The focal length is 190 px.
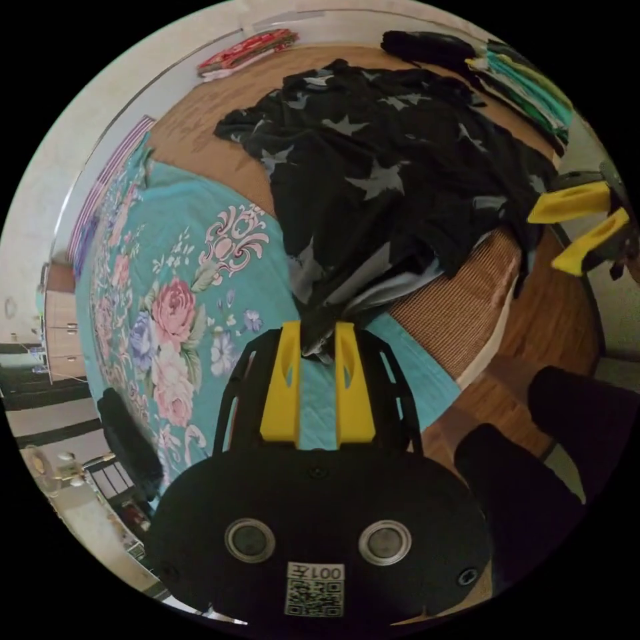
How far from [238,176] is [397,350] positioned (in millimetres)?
382

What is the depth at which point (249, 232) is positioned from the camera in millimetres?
240

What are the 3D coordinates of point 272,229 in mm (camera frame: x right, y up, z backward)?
(-69, 134, -233)

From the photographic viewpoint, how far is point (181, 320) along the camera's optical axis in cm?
26.6

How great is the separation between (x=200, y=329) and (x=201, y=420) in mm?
152

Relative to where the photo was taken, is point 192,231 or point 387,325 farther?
point 192,231

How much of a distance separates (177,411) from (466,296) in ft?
1.569

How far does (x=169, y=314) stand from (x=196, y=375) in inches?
5.06

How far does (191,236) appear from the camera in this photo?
272mm

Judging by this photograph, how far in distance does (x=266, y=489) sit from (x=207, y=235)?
0.345 metres

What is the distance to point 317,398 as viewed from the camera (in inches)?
8.00

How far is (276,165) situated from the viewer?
22.9 cm

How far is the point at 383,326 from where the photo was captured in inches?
7.39

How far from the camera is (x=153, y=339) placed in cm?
28.7

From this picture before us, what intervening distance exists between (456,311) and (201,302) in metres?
0.341

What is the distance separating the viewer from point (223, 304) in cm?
24.4

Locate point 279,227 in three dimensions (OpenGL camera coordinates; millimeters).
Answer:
(-58, 134, -230)

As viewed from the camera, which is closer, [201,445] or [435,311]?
[435,311]

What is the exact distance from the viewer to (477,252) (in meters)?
0.157

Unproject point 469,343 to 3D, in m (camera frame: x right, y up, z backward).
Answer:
(0.155, -0.018, -0.162)
